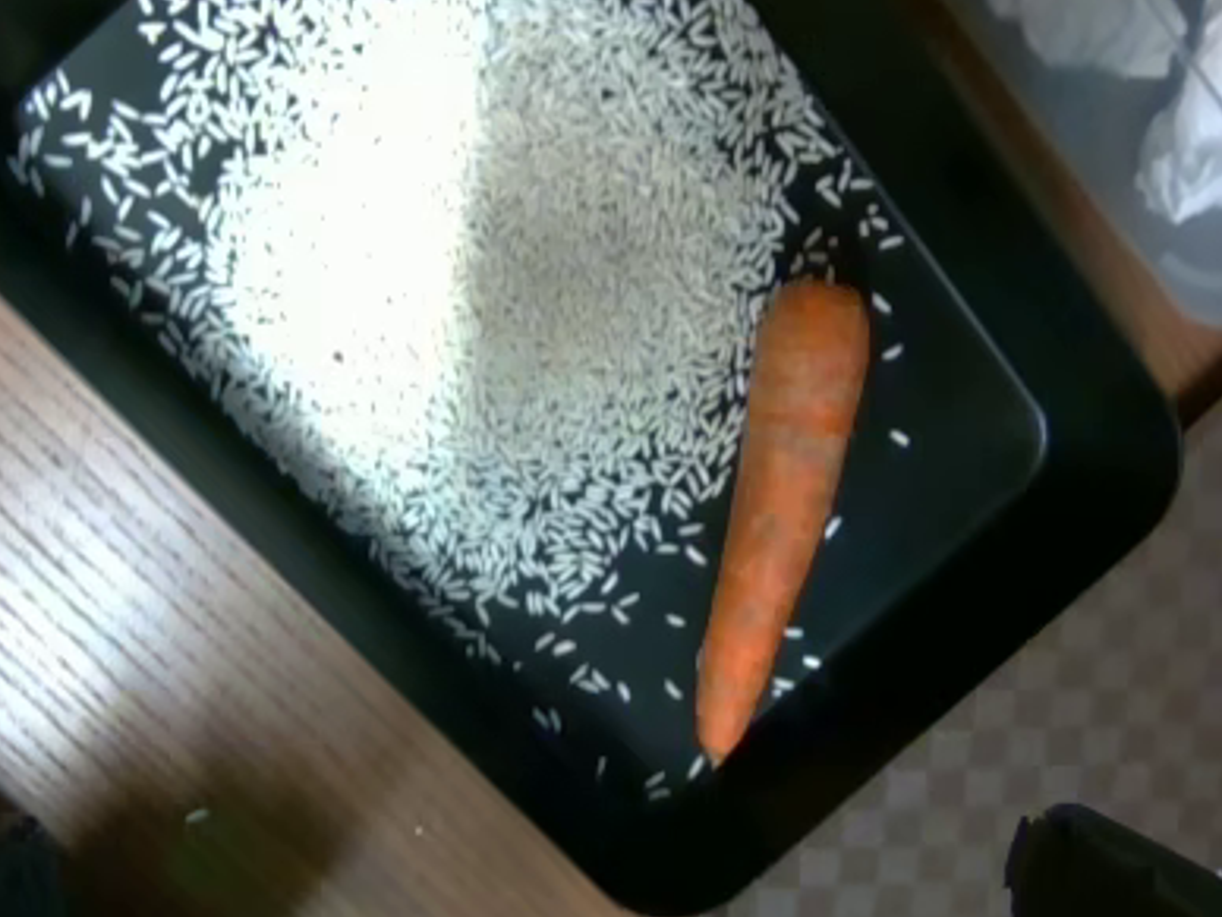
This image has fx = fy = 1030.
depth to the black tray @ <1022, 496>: 291 millimeters
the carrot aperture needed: 23 millimeters
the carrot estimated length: 120 millimeters
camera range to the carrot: 249 millimeters
